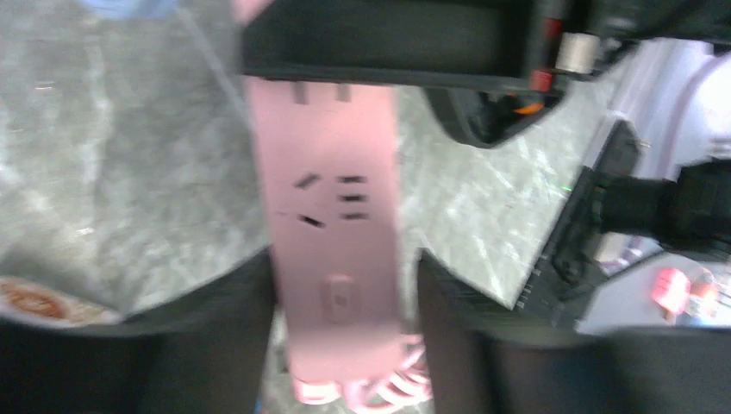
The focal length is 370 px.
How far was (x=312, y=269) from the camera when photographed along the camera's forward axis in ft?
0.43

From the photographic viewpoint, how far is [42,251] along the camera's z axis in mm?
172

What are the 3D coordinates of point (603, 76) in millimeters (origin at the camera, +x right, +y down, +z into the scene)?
(270, -150, 416)

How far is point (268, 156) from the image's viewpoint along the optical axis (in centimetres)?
11.8

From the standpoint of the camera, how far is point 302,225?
0.411 feet

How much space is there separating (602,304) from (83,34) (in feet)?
1.83

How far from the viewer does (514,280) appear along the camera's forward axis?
367 millimetres

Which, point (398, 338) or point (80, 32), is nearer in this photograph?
point (398, 338)

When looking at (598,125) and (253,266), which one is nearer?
(253,266)

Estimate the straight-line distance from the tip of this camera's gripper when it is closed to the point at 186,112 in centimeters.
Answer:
12.3

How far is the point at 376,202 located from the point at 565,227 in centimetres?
34.0

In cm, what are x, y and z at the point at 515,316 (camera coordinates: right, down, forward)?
(3.3, 2.4, 8.2)

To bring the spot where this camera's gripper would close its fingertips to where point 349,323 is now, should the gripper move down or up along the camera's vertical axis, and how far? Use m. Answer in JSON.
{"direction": "down", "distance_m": 0.025}

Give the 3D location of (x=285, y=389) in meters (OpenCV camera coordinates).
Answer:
(-0.053, 0.120, 0.247)

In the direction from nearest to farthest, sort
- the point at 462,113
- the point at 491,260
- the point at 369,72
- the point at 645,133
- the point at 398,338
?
1. the point at 369,72
2. the point at 398,338
3. the point at 462,113
4. the point at 491,260
5. the point at 645,133

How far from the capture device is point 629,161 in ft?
1.45

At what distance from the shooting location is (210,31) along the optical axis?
0.655 ft

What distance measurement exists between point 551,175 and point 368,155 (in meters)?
0.32

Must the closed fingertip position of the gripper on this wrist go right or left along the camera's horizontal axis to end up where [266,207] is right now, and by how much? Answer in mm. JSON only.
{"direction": "left", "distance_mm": 26}

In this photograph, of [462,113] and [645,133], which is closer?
[462,113]

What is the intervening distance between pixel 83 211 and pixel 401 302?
0.16 meters

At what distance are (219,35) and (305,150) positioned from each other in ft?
0.42

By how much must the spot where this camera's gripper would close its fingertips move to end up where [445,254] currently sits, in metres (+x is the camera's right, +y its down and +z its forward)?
(0.073, 0.020, 0.162)

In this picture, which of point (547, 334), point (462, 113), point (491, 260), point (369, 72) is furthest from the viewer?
point (491, 260)

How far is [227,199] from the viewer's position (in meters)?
0.21

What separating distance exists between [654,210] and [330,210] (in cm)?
37.4

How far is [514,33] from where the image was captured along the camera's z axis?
0.10 meters
